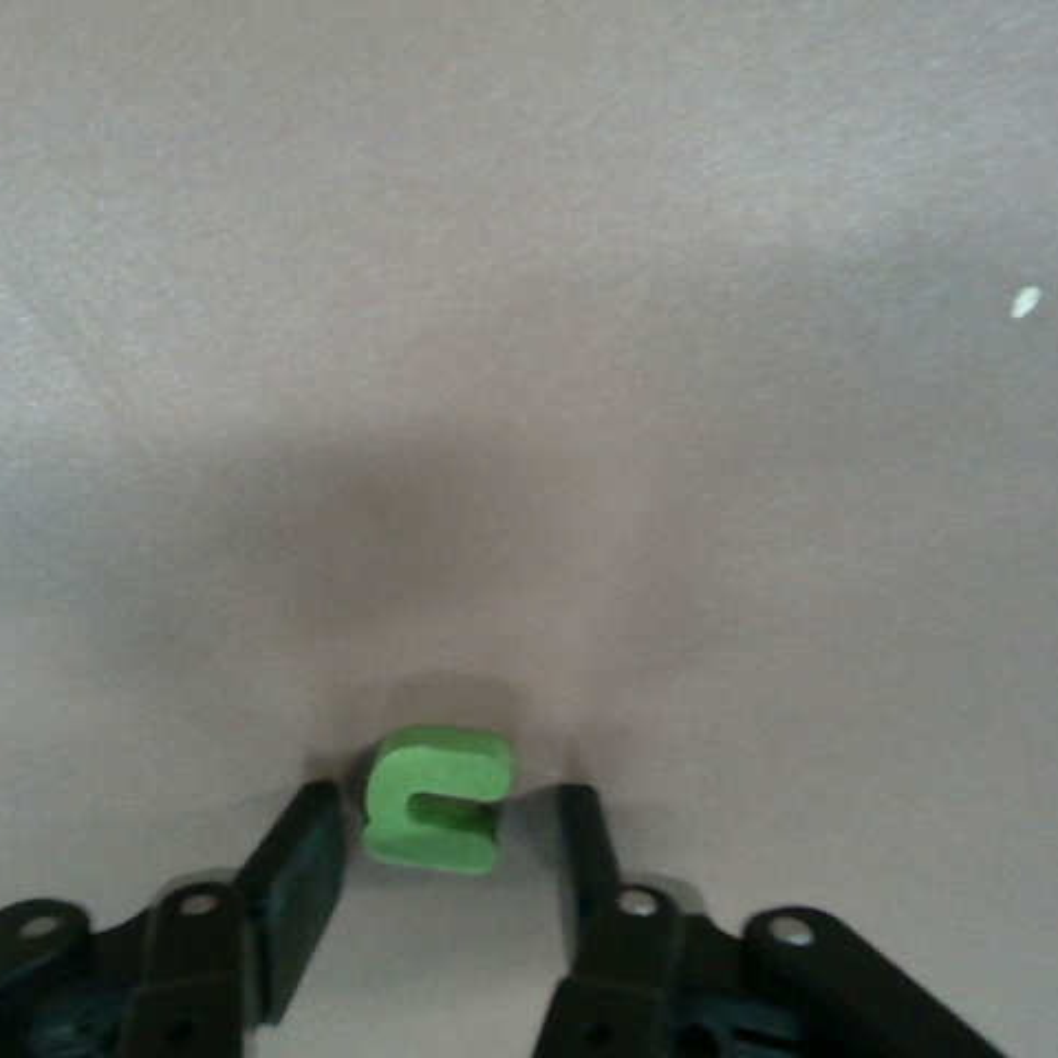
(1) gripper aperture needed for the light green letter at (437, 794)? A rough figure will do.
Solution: 25 millimeters.
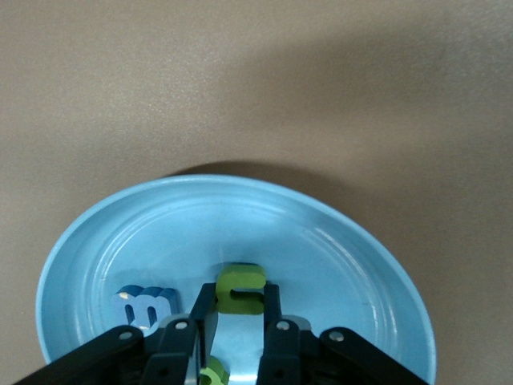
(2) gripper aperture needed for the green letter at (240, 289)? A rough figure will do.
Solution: 24 millimeters.
